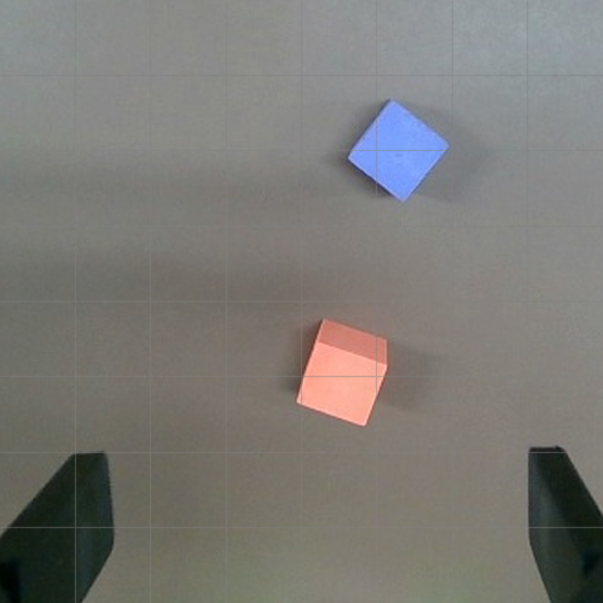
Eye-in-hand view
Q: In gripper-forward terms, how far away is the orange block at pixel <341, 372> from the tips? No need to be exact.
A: 42 cm
